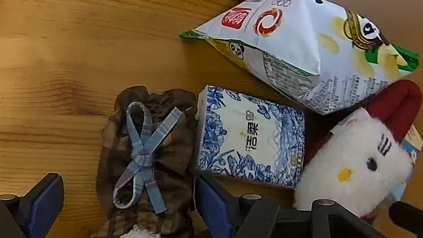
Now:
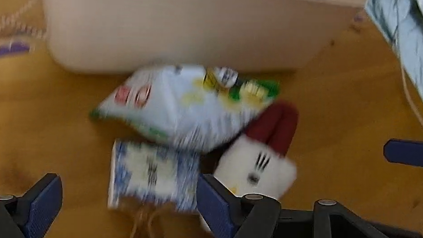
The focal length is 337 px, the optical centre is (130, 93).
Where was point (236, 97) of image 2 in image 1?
[372, 57]
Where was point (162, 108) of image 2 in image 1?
[297, 40]
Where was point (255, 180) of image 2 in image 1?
[373, 167]
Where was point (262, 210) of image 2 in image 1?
on the gripper
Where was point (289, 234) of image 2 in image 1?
on the gripper
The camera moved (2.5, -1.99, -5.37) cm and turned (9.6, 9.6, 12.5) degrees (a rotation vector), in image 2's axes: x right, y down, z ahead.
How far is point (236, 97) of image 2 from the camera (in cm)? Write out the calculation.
Same point in image 1: (372, 57)
Lens distortion: too large to triangulate
Depth by eye ≈ 21.5 cm
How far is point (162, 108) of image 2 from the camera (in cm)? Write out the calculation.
Same point in image 1: (297, 40)
Lens distortion: too large to triangulate
Depth by eye ≈ 19.7 cm
